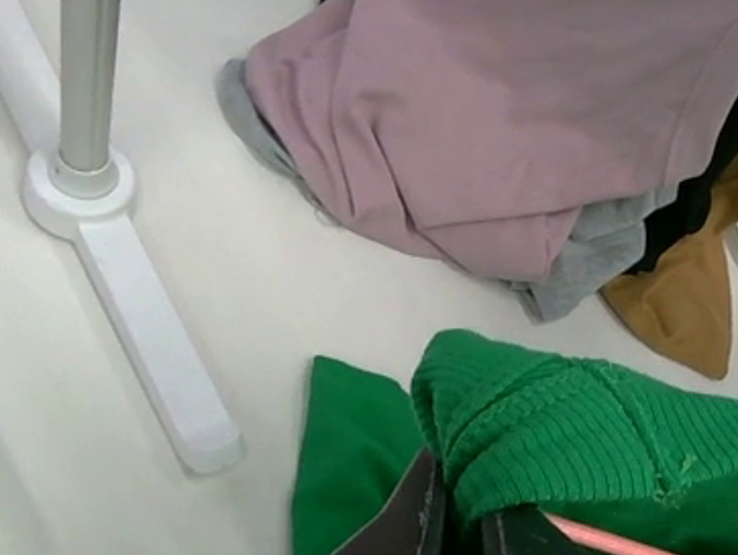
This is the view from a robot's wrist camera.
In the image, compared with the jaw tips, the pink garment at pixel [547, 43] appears higher.
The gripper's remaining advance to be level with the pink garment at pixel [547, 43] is 39.1 centimeters.
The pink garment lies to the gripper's right.
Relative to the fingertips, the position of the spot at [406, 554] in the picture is lower.
